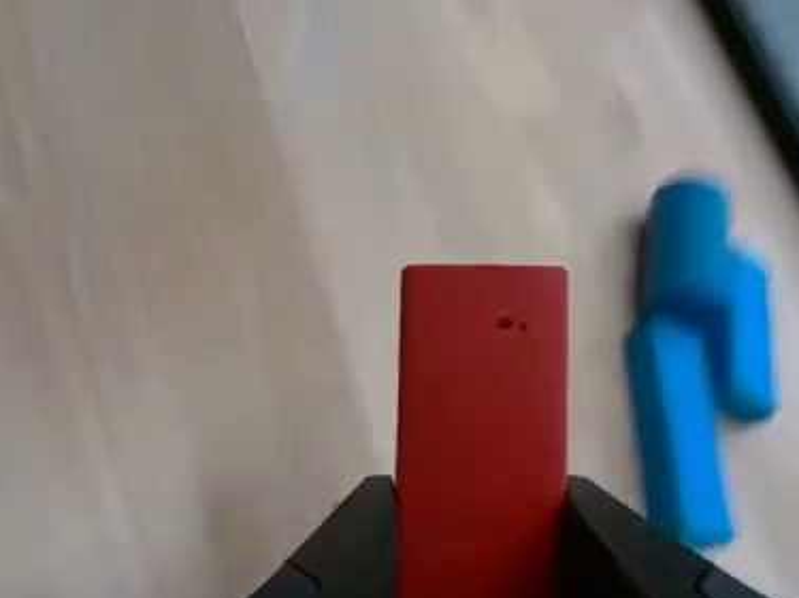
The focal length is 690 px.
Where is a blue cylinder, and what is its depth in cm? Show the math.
Location: (689, 262)
Opposite edges: (646, 257), (729, 257)
Span in the image = 729 − 646 = 83 px
Real span ≈ 2.9 cm
Distance from the camera = focal length × real span ÷ span in the image = 690 × 2.9 ÷ 83 = 24.1 cm
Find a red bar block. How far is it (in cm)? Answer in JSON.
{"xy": [484, 313], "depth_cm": 10.0}
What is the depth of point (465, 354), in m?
0.100
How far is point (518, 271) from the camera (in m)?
0.100
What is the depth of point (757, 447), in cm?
26.7
